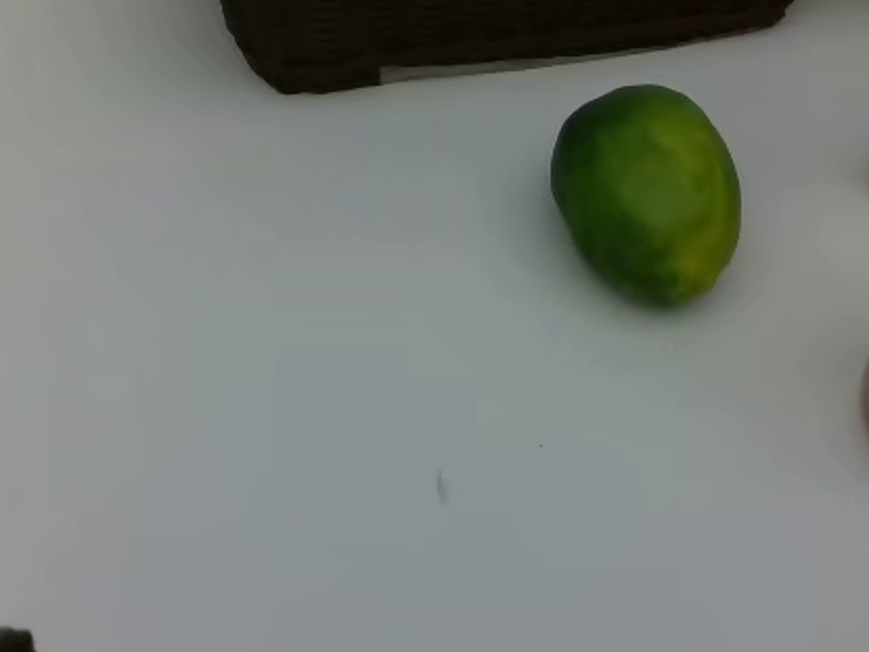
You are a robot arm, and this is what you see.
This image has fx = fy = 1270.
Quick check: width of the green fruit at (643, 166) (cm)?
6.0 cm.
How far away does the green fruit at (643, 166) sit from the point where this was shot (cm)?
44.1 cm.
